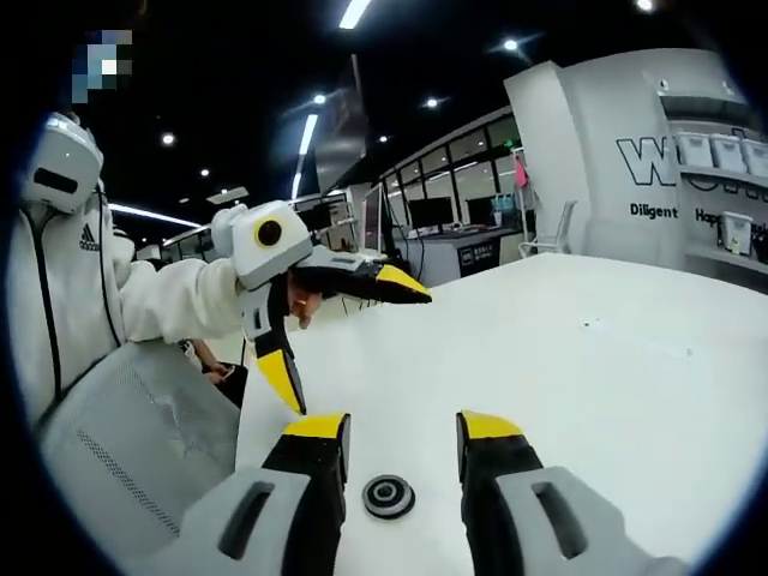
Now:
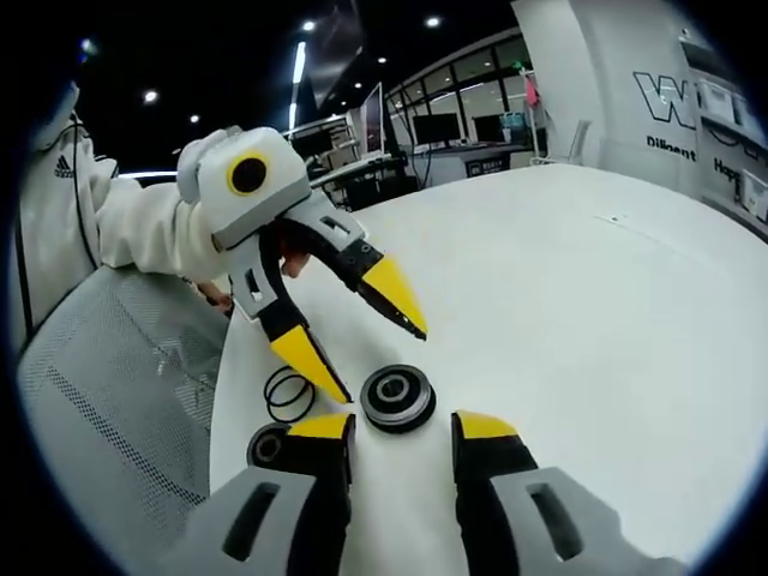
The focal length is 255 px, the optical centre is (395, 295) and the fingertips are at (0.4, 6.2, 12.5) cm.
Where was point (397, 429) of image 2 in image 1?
[387, 516]
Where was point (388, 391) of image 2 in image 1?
[381, 493]
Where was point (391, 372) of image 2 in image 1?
[384, 480]
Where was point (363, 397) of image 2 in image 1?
[363, 495]
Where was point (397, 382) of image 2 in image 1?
[388, 488]
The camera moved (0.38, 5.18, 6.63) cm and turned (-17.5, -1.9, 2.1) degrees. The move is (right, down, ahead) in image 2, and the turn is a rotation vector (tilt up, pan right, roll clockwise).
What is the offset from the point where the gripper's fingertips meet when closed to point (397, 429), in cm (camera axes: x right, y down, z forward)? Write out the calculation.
Match in image 1: (387, 516)
Lens distortion: too large to triangulate
Depth ≈ 12.7 cm
Right of the camera ≈ 0.1 cm
Down from the camera ≈ 7.4 cm
Offset = (right, down, depth) - fingertips = (0.1, 7.4, 12.7) - (0.4, 6.2, 12.5) = (-0.3, 1.2, 0.2) cm
Would closing now pinch that exact spot? maybe
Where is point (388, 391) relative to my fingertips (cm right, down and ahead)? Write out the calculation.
Match in image 1: (381, 493)
Lens distortion: too large to triangulate
Depth ≈ 13.9 cm
Right of the camera ≈ -0.4 cm
Down from the camera ≈ 5.5 cm
Offset = (right, down, depth) - fingertips = (-0.4, 5.5, 13.9) - (0.4, 6.2, 12.5) = (-0.8, -0.7, 1.4) cm
Would closing now pinch that exact spot? maybe
